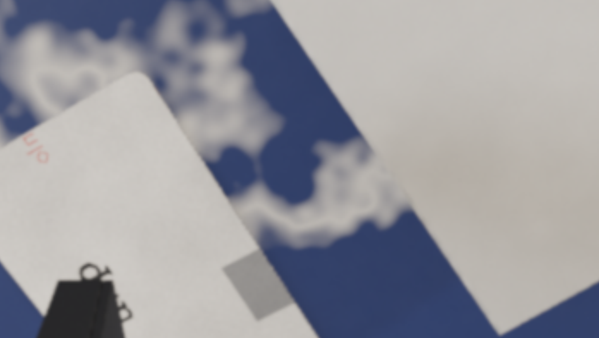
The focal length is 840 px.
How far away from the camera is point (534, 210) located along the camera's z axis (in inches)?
6.00

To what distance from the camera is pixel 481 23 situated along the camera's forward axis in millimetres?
139

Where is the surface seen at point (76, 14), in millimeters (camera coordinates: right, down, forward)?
(-46, -32, 174)

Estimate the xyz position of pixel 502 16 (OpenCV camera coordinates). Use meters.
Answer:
(0.033, -0.025, 0.139)

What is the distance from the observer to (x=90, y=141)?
0.184 metres

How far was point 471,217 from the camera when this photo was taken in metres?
0.152

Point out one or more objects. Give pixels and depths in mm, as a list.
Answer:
- card (157, 247): 194 mm
- box (522, 67): 142 mm

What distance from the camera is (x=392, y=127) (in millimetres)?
145

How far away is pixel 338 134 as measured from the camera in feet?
0.611

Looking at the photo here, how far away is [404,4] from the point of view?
13.8 centimetres

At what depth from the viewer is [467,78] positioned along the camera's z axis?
0.468 feet
